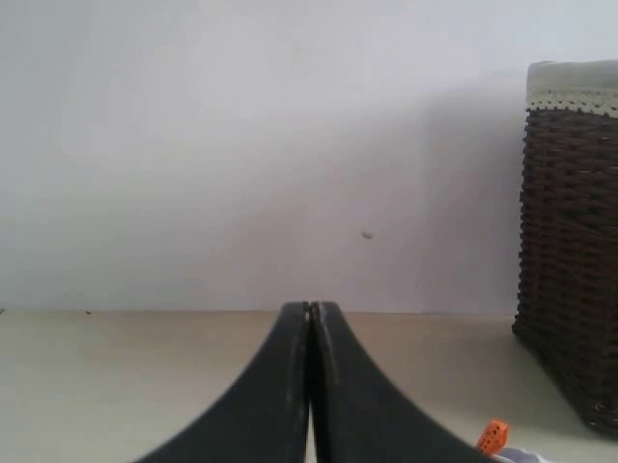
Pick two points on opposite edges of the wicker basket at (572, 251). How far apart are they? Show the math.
True span ≈ 36.0 cm
Edges: (565, 63), (565, 394)
Apparent span = 394 - 63 = 331 px
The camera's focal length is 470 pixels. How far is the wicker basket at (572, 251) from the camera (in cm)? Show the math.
Depth = focal length × true span / apparent span = 470 × 36.0 / 331 = 51.1 cm
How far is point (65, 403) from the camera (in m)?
0.49
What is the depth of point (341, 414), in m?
0.07
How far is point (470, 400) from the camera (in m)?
0.52
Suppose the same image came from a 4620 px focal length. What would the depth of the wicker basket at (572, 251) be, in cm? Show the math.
Depth = focal length × true span / apparent span = 4620 × 36.0 / 331 = 502.5 cm
